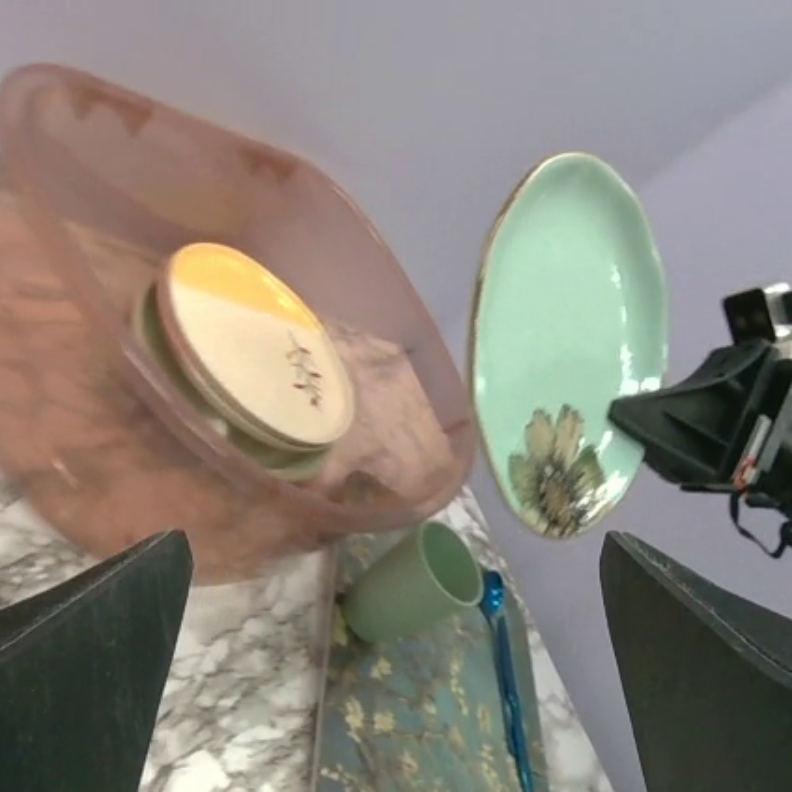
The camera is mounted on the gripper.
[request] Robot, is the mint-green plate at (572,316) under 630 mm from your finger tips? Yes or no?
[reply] Yes.
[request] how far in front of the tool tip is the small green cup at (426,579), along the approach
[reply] About 0.210 m.
